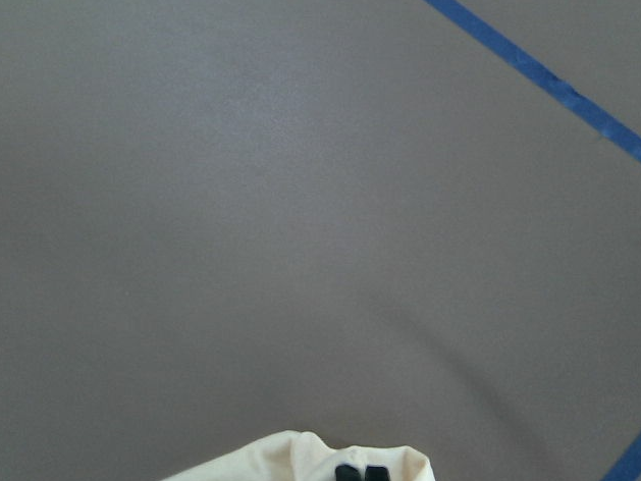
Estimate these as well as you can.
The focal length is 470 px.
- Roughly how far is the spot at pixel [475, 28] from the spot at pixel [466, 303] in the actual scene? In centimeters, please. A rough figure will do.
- 14 centimeters
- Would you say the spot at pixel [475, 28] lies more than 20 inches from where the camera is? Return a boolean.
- false
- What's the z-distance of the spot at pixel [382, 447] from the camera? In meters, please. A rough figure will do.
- 0.21 meters
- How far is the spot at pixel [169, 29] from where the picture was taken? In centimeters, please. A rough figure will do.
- 26 centimeters
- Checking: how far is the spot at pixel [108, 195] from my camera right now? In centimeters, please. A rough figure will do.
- 24 centimeters
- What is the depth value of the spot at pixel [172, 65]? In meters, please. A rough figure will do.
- 0.25 meters
